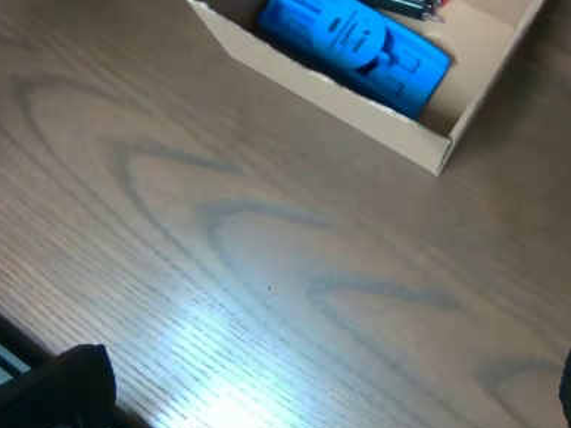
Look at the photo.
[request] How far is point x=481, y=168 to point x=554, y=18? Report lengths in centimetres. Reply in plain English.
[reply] From point x=481, y=168 to point x=554, y=18 it is 12.9 cm.
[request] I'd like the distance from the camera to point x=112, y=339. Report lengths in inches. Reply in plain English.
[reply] The depth of point x=112, y=339 is 15.2 in.
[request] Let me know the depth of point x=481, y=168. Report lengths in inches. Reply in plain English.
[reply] Point x=481, y=168 has a depth from the camera of 13.3 in.
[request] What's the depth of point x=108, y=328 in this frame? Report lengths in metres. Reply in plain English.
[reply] The distance between the lens and point x=108, y=328 is 0.388 m.
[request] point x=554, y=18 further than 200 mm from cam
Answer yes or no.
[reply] Yes.
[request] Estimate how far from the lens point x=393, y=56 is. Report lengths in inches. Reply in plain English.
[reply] Along the camera's viewing axis, point x=393, y=56 is 13.7 in out.
